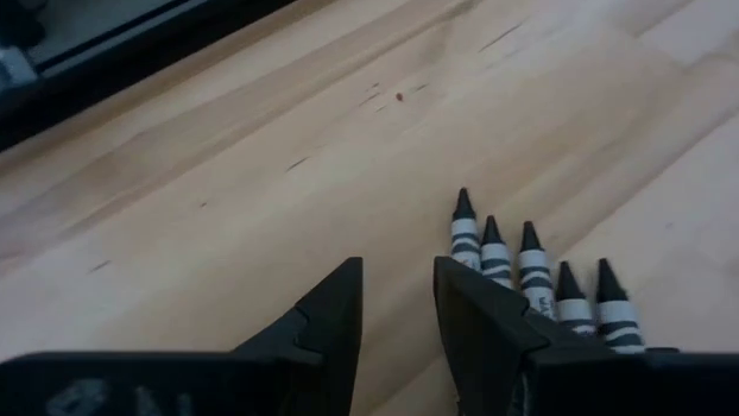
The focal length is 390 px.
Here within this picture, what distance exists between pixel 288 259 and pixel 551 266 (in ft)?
0.276

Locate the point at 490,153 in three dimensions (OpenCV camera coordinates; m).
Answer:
(0.045, -0.020, 0.142)

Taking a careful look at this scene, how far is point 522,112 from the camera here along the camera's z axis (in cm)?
15.1

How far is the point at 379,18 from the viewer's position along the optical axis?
18.8 cm

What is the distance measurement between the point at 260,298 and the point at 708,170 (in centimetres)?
15.7

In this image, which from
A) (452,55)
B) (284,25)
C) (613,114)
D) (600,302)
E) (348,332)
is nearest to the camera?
(348,332)

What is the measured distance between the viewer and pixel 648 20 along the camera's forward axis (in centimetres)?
17.0

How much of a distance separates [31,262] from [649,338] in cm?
20.3

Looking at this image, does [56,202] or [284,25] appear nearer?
[56,202]

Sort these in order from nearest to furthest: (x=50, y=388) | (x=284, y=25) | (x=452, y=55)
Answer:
1. (x=50, y=388)
2. (x=452, y=55)
3. (x=284, y=25)

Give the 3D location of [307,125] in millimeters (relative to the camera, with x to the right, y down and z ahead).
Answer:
(-26, -34, 158)

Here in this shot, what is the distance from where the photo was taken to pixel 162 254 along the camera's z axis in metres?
0.134

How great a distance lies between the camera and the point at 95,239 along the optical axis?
0.139m

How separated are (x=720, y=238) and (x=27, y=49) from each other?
281 millimetres

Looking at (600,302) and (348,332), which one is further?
(600,302)

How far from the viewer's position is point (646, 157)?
13.6 cm

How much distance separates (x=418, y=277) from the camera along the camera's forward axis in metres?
0.122

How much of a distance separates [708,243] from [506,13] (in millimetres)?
128

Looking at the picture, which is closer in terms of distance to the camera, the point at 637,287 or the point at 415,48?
the point at 637,287

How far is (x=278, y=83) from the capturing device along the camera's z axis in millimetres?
171

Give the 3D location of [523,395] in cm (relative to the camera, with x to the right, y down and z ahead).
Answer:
(2.4, 3.0, 6.0)

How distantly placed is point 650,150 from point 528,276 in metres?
0.072

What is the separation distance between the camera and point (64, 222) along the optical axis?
0.472 ft
